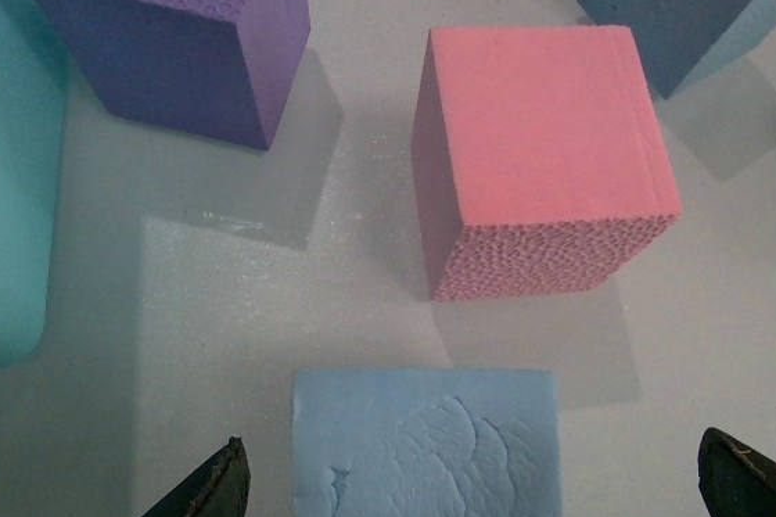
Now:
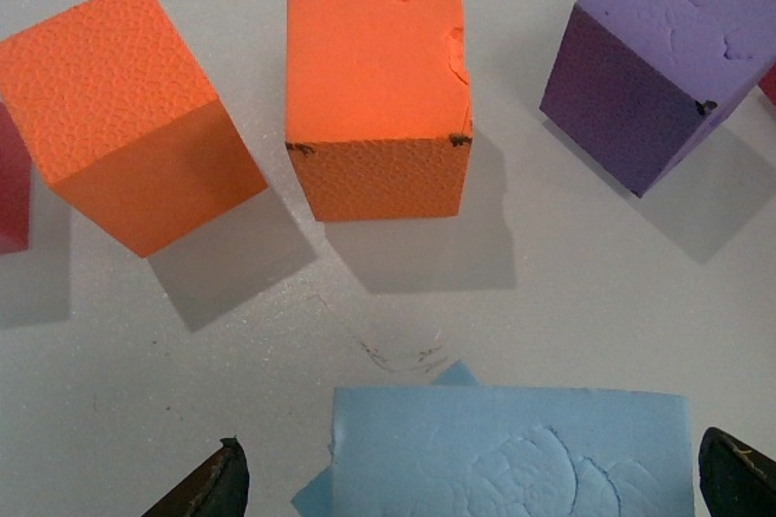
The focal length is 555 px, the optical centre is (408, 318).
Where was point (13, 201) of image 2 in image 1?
out of view
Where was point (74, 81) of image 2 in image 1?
out of view
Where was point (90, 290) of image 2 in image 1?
out of view
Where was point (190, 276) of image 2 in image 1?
out of view
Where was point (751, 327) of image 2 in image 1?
out of view
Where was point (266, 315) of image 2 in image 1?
out of view
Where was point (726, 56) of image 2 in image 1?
out of view
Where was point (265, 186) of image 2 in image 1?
out of view
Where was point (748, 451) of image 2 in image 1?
on the gripper
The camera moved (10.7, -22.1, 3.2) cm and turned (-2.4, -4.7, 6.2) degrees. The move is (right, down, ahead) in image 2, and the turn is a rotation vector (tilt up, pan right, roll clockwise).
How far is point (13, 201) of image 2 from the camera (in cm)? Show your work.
In image 1: out of view, so can't triangulate
Depth ≈ 22.1 cm
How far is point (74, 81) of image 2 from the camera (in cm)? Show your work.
In image 1: out of view, so can't triangulate
Depth ≈ 17.5 cm
